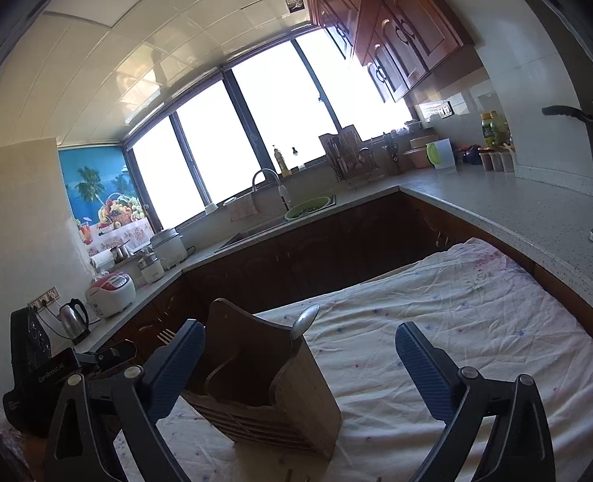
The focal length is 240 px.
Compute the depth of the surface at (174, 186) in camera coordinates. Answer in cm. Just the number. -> 209.2
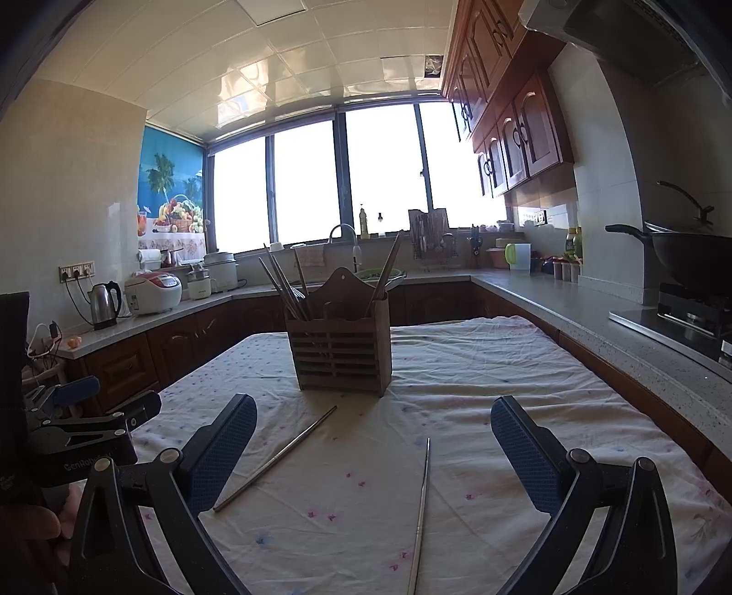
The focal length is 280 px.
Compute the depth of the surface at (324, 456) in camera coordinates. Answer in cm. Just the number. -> 27.1
